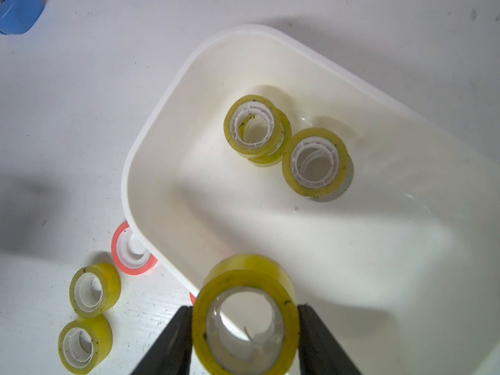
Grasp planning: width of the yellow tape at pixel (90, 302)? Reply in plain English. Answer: From the image, the width of the yellow tape at pixel (90, 302) is estimated at 5.1 centimeters.
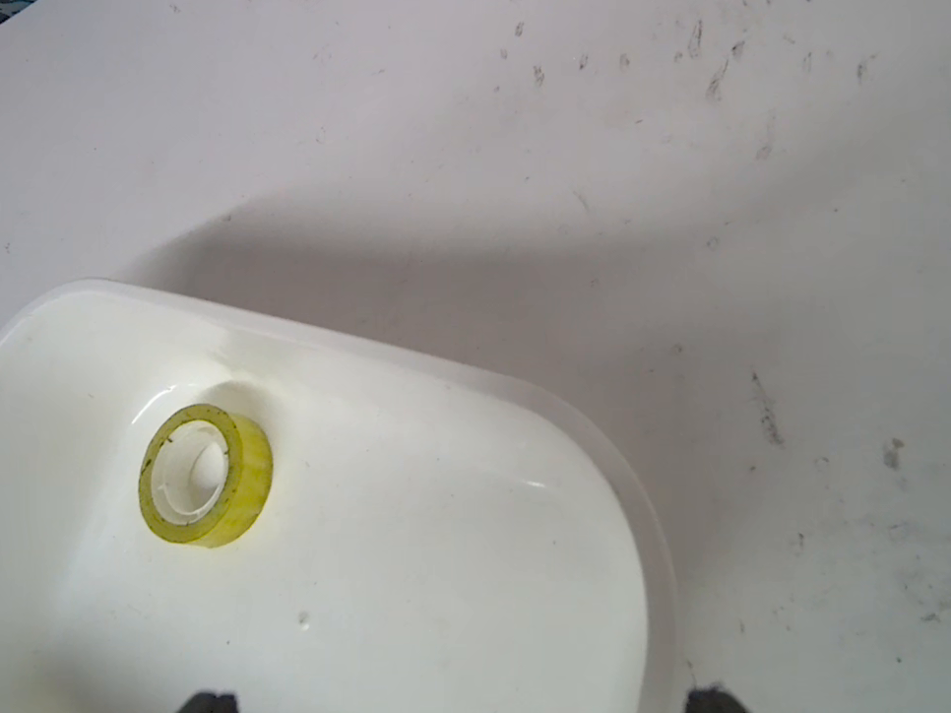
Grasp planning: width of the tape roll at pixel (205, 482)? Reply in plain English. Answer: From the image, the width of the tape roll at pixel (205, 482) is estimated at 5.1 centimeters.
